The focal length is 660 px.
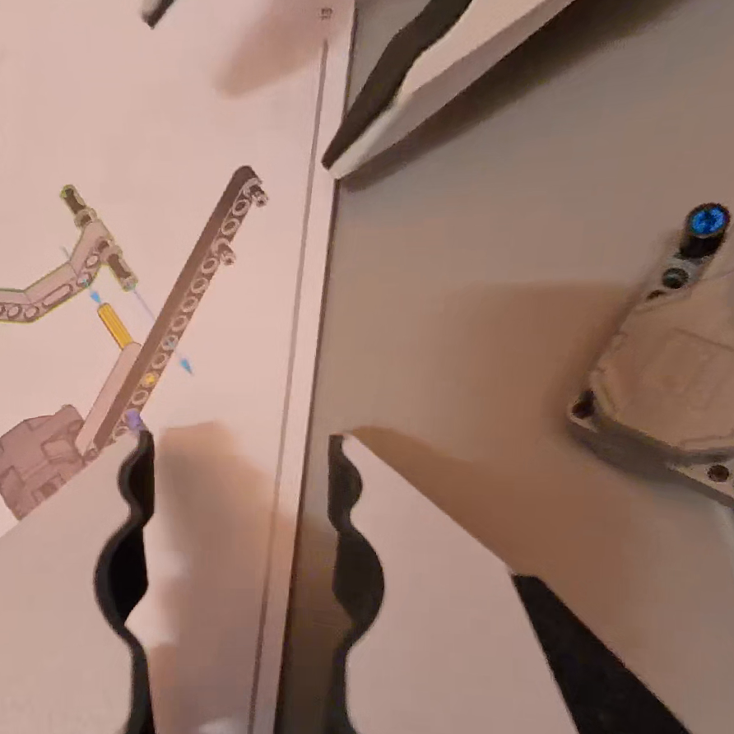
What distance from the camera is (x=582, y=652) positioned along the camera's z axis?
8.3 centimetres

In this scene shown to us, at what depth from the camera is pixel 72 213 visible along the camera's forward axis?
0.558 ft

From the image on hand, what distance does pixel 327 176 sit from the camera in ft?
0.575

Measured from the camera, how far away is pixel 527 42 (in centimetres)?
18.8

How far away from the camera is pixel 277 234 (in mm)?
172

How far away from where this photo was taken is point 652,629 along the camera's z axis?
154mm

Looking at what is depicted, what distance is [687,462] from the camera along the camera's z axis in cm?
14.1

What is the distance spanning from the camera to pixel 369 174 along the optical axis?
0.178 metres
